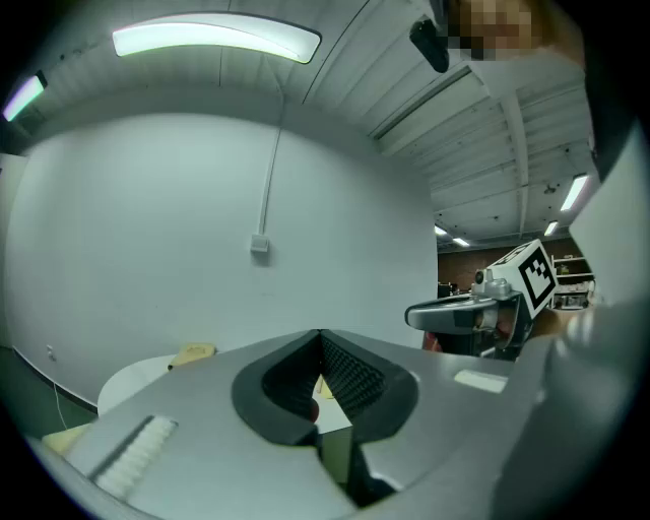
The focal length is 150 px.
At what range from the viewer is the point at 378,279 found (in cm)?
113.7

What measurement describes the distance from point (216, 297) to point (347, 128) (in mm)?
1671

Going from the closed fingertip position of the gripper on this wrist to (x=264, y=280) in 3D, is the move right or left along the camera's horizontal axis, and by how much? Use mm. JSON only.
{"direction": "left", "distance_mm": 308}

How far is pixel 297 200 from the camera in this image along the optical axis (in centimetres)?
89.3

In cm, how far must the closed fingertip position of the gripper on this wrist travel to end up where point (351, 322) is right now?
99.7

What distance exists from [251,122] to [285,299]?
1.192 meters

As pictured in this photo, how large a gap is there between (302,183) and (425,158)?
5.397 feet

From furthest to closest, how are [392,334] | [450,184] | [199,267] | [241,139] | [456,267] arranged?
1. [456,267]
2. [450,184]
3. [392,334]
4. [241,139]
5. [199,267]

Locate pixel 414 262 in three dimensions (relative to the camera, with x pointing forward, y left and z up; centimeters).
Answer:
(138.3, -93.5, -4.3)

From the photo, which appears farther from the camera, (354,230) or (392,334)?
(392,334)

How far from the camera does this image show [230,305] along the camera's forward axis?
695mm

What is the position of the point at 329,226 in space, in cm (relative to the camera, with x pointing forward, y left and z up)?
(97.9, -5.6, 20.3)

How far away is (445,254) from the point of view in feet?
15.252

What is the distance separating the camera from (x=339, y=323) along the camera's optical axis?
3.149 feet

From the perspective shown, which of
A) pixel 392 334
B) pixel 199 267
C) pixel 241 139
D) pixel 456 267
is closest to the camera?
pixel 199 267

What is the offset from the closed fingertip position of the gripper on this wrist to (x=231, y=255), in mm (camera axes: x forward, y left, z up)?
(607, 467, 67)

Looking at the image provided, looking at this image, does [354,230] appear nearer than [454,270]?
Yes

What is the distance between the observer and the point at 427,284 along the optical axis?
1.476 meters

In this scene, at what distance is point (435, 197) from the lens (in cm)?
221.6

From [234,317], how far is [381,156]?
5.906 feet

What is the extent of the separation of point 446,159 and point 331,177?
5.256ft

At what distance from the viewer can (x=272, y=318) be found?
78.2 centimetres

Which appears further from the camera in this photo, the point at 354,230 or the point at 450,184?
the point at 450,184

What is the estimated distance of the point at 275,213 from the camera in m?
0.832

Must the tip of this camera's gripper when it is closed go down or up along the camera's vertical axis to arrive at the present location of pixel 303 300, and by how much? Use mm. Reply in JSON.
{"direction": "down", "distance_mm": 191}

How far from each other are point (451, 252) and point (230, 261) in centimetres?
626.9

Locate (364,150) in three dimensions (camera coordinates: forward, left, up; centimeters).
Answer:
(120.7, -39.5, 98.7)
